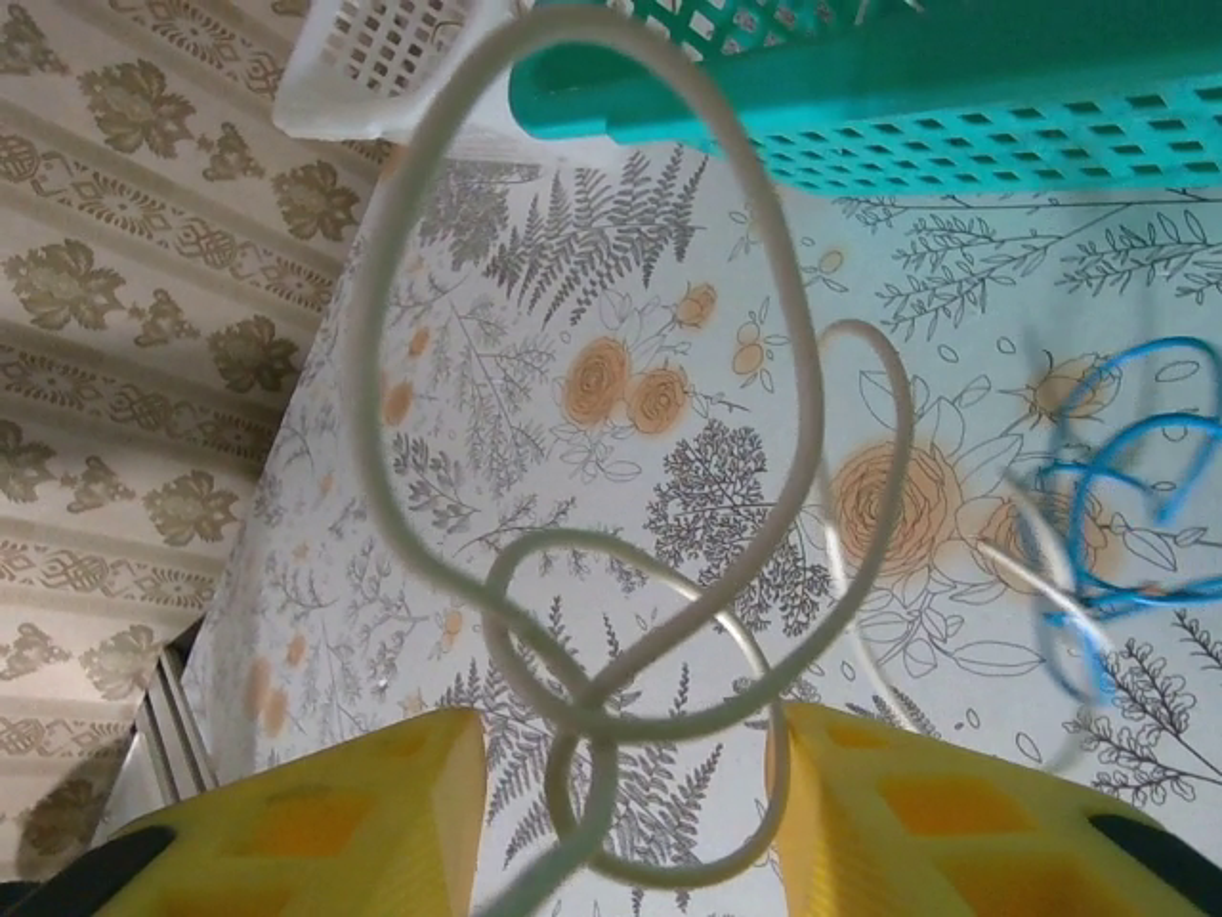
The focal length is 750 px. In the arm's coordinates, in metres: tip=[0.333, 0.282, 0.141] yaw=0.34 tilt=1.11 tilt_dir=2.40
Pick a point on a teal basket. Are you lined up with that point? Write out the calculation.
Teal basket: pixel (993, 86)
Going straight down, the gripper lands at: (995, 777)
Offset right in the image ≈ 0.059 m
Offset up in the image ≈ 0.086 m
Image right, in the arm's axes = (cos(yaw), sin(yaw)) = (cos(0.34), sin(0.34)) = (0.943, 0.333)
Image up, in the arm's axes = (-sin(yaw), cos(yaw)) = (-0.333, 0.943)
Move = offset right · image right + offset up · image up = 0.059 · (0.943, 0.333) + 0.086 · (-0.333, 0.943) = (0.027, 0.101) m
Goal = tip + move = (0.333, 0.282) + (0.027, 0.101) = (0.360, 0.383) m
Distance to move = √(0.027² + 0.101²) = 0.105 m
Lined up (within 0.02 m)? 0.105 ≥ 0.02, so no
